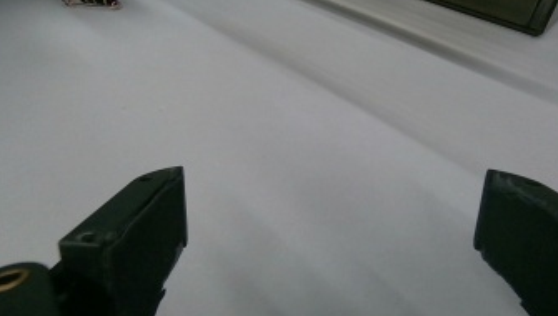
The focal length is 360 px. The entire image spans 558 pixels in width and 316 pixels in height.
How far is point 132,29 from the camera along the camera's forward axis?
270 mm

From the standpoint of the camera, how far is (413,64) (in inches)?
8.22

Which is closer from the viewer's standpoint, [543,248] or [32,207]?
[543,248]

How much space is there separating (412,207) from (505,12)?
0.520 feet

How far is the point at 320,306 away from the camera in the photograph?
0.126 meters

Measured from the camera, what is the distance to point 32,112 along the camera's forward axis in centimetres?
21.8

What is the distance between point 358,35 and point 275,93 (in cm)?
7.5

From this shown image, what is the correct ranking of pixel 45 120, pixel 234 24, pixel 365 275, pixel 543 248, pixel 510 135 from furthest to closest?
pixel 234 24
pixel 45 120
pixel 510 135
pixel 365 275
pixel 543 248

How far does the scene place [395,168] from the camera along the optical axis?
0.161 meters

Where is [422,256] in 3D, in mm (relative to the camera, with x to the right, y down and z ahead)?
(54, 37, 133)

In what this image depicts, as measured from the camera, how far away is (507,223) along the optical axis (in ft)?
0.269

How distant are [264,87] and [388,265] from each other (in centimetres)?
12.1

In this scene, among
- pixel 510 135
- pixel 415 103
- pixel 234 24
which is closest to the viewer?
pixel 510 135

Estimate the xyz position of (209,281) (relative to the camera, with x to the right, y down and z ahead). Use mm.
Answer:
(-26, 47, 137)

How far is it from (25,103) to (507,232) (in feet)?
0.835

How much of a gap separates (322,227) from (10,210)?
143 mm

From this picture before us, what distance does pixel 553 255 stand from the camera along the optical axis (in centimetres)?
6.9

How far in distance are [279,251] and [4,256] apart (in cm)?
11.6

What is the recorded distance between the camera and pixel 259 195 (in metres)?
0.160

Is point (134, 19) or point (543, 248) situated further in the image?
point (134, 19)

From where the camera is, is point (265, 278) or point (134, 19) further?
point (134, 19)

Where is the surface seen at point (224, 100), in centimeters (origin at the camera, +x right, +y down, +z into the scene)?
(-3.1, -3.2, 20.6)

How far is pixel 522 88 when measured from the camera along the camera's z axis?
0.608 ft
